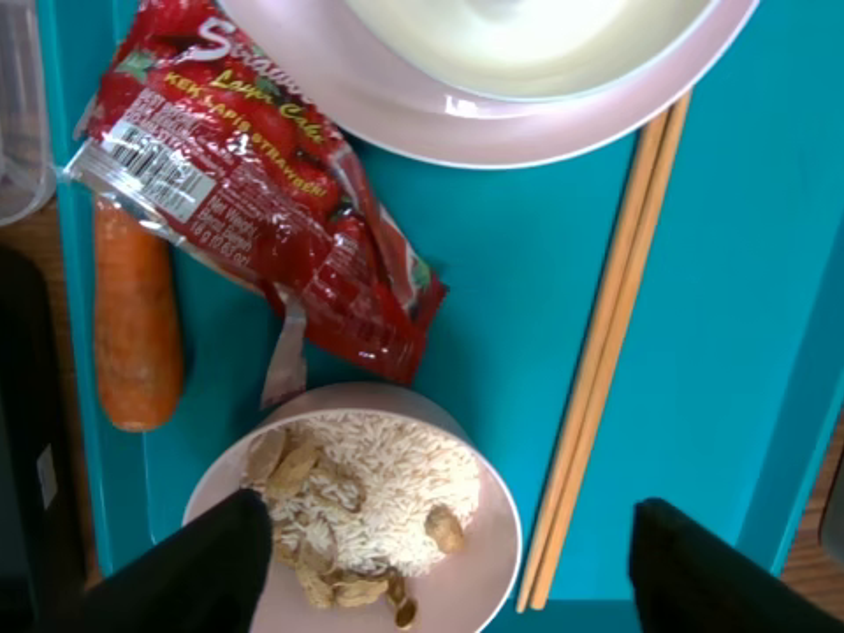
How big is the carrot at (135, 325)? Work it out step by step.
Real span ≈ 7.5 cm
Opposite edges: (127, 213), (144, 430)
Span in pixels = √((144 - 127)² + (430 - 213)²) = 218 px
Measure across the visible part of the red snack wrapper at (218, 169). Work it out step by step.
Real span ≈ 13.1 cm
Opposite edges: (116, 54), (406, 382)
Span in pixels = √((406 - 116)² + (382 - 54)²) = 438 px
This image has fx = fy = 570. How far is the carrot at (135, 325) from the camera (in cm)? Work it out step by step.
Distance from the camera = focal length × real span / span in pixels = 570 × 7.5 / 218 = 19.6 cm
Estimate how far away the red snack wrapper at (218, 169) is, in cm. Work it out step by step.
Distance from the camera = focal length × real span / span in pixels = 570 × 13.1 / 438 = 17.0 cm
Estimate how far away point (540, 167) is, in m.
0.207
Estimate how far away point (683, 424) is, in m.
0.249
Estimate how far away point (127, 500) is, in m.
0.231
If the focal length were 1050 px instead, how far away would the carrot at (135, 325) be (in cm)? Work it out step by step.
Distance from the camera = focal length × real span / span in pixels = 1050 × 7.5 / 218 = 36.1 cm
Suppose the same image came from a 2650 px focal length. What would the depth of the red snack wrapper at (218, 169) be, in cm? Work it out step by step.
Distance from the camera = focal length × real span / span in pixels = 2650 × 13.1 / 438 = 79.3 cm
